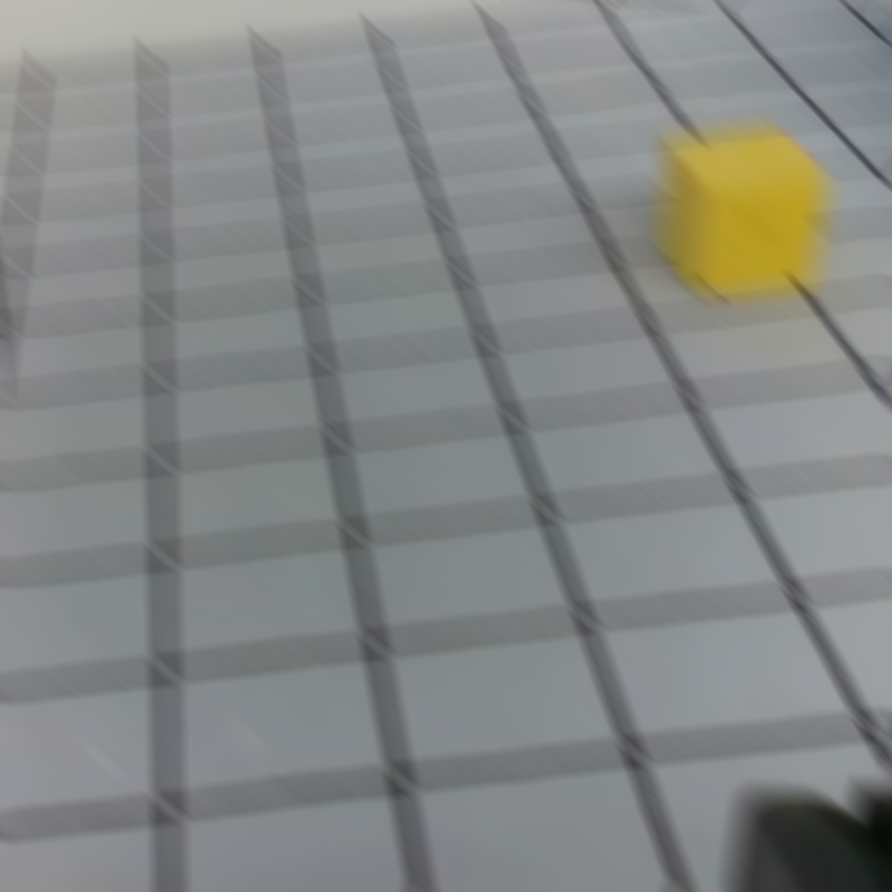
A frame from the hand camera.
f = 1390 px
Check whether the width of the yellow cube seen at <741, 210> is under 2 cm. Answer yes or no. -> No.
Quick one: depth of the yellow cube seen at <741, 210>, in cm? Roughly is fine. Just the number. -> 41
